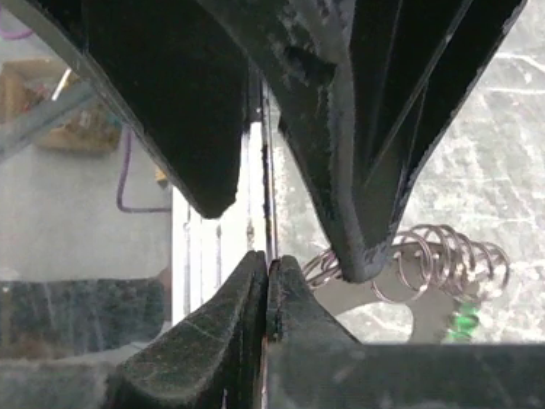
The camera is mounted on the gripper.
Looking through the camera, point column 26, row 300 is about 56.6 cm away.
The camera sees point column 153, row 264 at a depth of 52.1 cm.
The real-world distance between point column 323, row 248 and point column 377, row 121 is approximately 35.1 cm.
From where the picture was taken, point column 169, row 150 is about 15.2 cm away.
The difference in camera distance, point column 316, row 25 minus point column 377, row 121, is -4.1 cm.
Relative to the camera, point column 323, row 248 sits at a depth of 46.3 cm.
